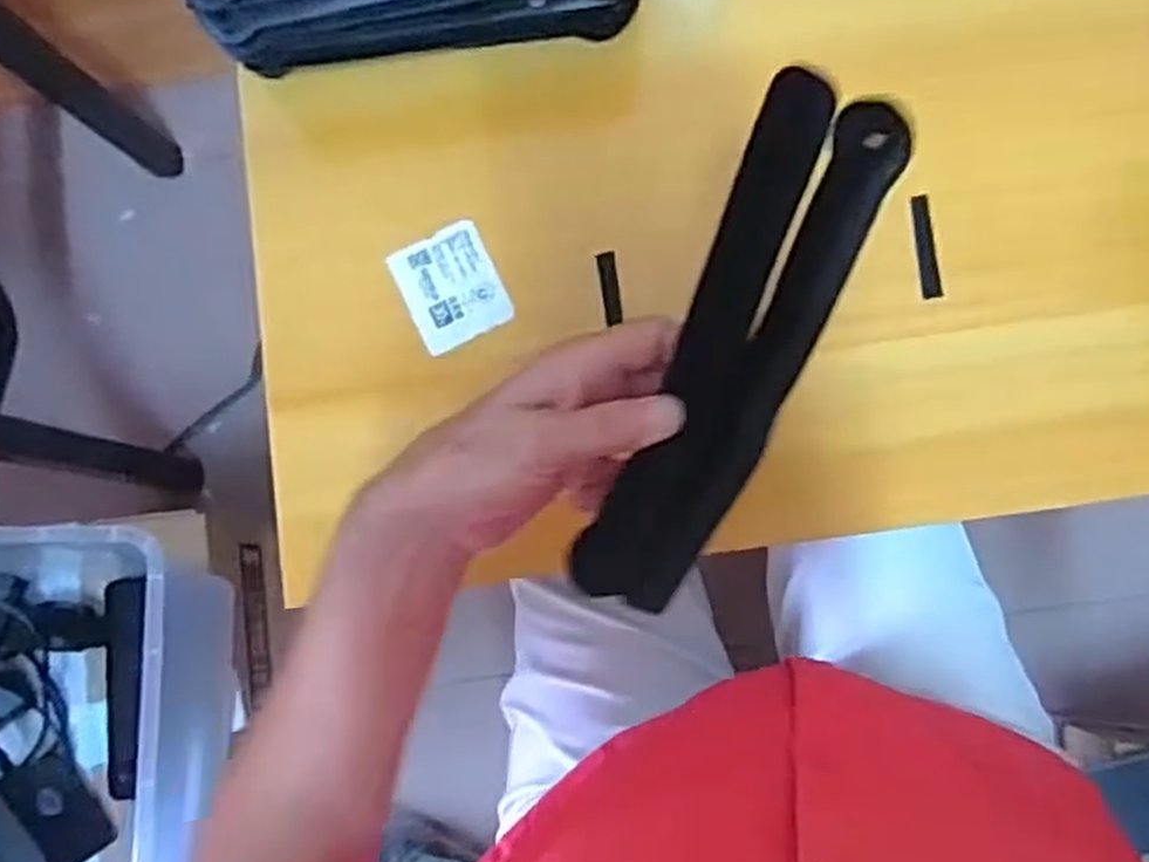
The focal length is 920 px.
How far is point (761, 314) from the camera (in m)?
0.332
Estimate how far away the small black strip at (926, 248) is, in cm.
46.7
